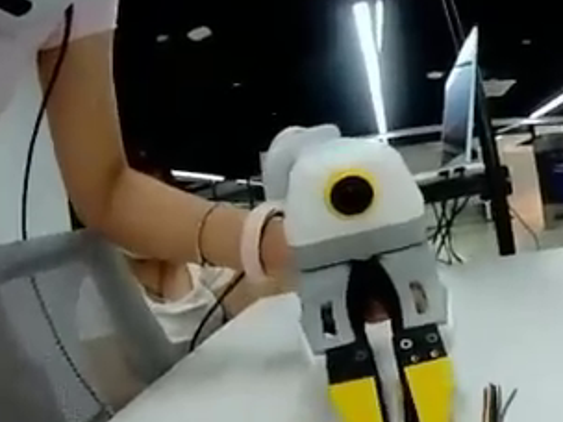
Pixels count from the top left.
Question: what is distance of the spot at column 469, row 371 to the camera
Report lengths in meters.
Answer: 0.201

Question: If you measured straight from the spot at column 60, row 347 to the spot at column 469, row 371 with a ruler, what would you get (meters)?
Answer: 0.312

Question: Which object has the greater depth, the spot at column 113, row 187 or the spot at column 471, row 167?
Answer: spot at column 471, row 167

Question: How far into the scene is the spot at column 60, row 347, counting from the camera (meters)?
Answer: 0.273

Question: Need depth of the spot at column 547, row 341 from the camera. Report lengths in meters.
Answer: 0.206

